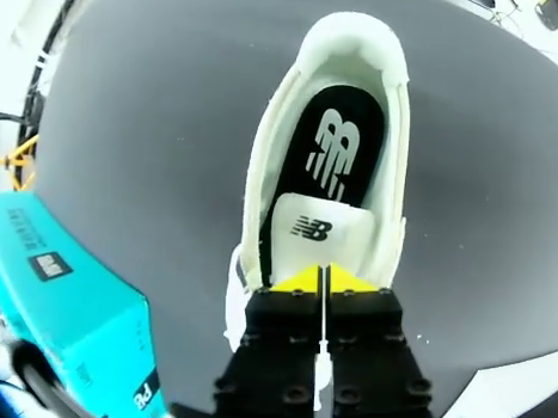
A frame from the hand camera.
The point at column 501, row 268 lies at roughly 17.4 cm from the camera.
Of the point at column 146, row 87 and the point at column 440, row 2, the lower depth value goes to the point at column 440, row 2.
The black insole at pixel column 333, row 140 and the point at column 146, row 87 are 22.5 cm apart.
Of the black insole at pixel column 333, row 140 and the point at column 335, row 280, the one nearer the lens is the point at column 335, row 280.
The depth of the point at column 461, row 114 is 16.8 cm.
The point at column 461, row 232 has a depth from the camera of 18.1 cm.
